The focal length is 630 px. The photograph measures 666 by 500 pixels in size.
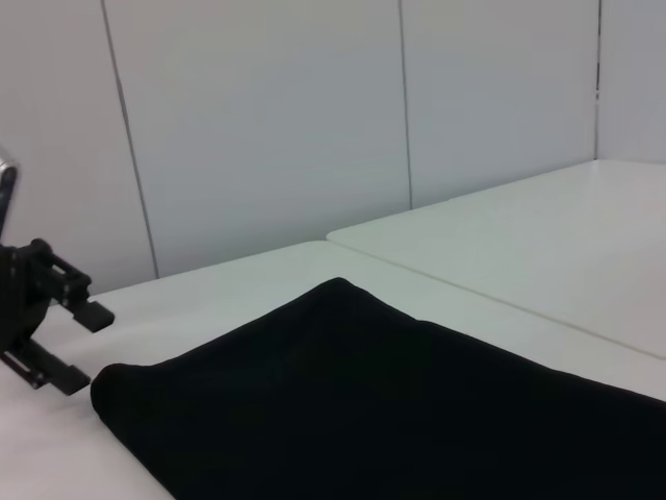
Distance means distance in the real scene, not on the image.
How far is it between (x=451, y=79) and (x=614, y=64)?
1.060 ft

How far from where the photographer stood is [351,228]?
0.891m

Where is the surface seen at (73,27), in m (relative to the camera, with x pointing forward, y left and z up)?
(0.719, 0.300, 0.252)

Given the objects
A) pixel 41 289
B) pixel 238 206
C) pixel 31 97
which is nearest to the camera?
pixel 41 289

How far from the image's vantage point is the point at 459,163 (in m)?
1.009

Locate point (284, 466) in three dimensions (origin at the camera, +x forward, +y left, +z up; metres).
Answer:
(0.369, 0.032, -0.125)

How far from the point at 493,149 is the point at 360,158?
25.1cm

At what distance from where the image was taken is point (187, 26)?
0.770 metres

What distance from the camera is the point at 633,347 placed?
0.472 m

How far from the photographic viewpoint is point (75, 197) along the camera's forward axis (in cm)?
76.5

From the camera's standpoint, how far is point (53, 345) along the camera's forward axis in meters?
0.602

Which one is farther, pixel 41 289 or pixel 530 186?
pixel 530 186

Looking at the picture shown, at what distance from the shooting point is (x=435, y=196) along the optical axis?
100.6cm

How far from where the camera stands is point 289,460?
0.373 m

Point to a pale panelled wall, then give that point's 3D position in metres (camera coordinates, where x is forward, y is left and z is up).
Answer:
(261, 116), at (0.839, 0.103, 0.180)

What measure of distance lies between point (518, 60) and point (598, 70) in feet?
0.603

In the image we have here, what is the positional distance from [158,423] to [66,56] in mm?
488

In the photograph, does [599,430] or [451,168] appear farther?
[451,168]

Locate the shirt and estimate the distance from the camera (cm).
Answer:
(395, 407), 41.6 cm
